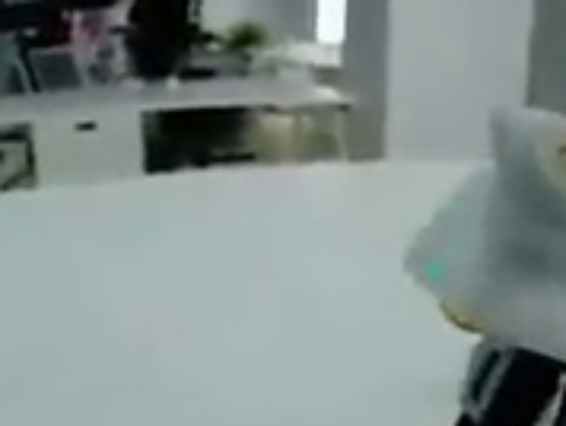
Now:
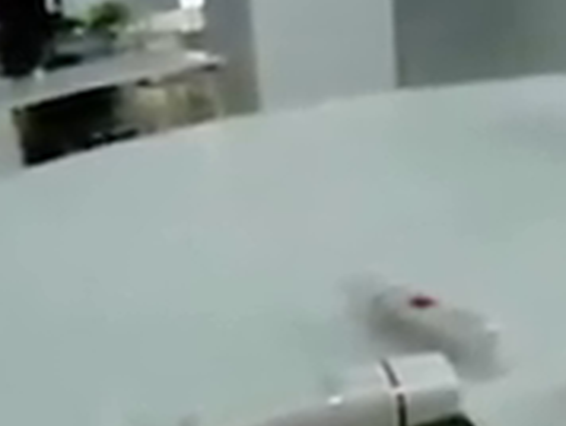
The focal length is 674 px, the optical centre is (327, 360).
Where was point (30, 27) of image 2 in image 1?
[167, 33]
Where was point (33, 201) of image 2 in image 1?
[151, 208]
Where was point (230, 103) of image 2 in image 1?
[354, 145]
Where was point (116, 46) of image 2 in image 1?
[250, 68]
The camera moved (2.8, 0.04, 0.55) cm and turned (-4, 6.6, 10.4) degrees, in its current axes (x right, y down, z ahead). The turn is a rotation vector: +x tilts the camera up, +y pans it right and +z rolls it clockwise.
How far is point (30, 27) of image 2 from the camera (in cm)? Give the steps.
Same point in image 1: (167, 33)
Lens distortion: too large to triangulate
Estimated depth ≈ 339.2 cm
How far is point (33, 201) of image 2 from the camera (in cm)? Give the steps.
Same point in image 1: (151, 208)
Lens distortion: too large to triangulate
Estimated depth ≈ 84.5 cm
